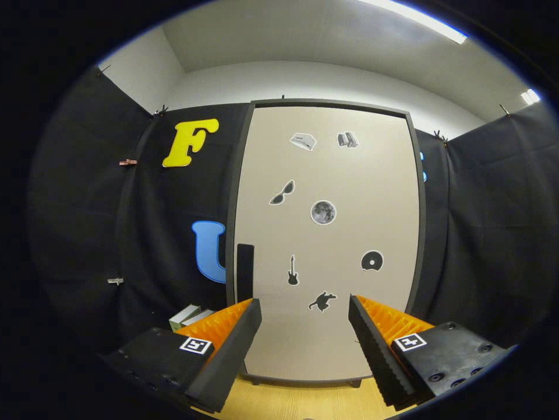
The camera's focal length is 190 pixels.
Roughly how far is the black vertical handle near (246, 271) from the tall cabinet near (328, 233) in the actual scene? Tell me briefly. Around 17.0 centimeters.
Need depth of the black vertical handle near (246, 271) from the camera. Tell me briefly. Roughly 33.3 centimeters from the viewpoint.
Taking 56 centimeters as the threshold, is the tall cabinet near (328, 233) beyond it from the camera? no
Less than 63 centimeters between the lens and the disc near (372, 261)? yes
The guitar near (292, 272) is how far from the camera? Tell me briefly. 31.8 centimeters or so.
